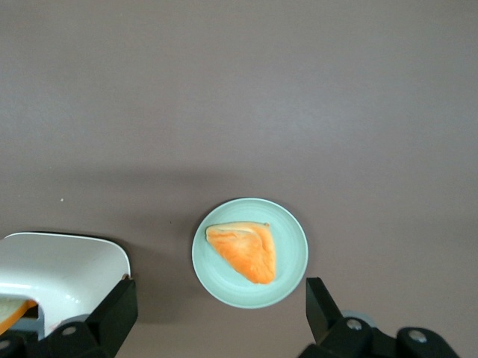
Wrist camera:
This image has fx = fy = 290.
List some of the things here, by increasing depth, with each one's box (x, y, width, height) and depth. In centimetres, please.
1. triangular bread pastry: [206, 222, 70, 62]; 47.2 cm
2. light green plate: [192, 198, 116, 111]; 52.1 cm

